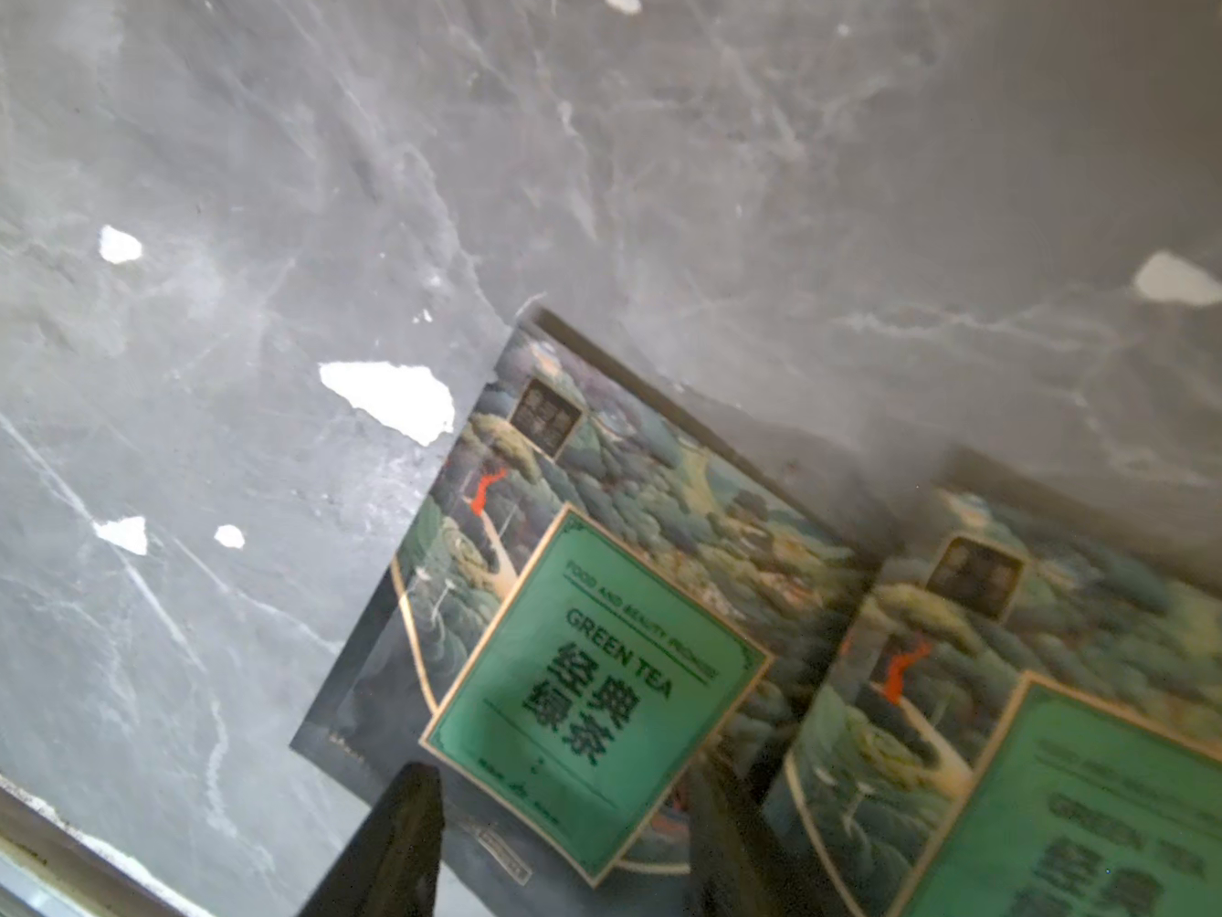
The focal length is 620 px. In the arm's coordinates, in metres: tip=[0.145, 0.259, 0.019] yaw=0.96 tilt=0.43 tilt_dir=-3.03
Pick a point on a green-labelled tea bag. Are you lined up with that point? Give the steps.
Green-labelled tea bag: pixel (595, 654)
Spot straight below the gripper: (571, 766)
Gap right in the picture ~ 0.004 m
Gap up in the picture ~ 0.019 m
Picture right, in the arm's axes = (cos(yaw), sin(yaw)) = (cos(0.96), sin(0.96)) = (0.574, 0.819)
Picture up, in the arm's axes = (-sin(yaw), cos(yaw)) = (-0.819, 0.574)
Move = gap right * picture right + gap up * picture up = 0.004 * (0.574, 0.819) + 0.019 * (-0.819, 0.574) = (-0.013, 0.014) m
Target = tip + move = (0.145, 0.259) + (-0.013, 0.014) = (0.132, 0.273) m
Length of the move = sqrt((-0.013)**2 + 0.014**2) = 0.019 m
Lined up (within 0.02 m)? 0.019 < 0.02, so yes
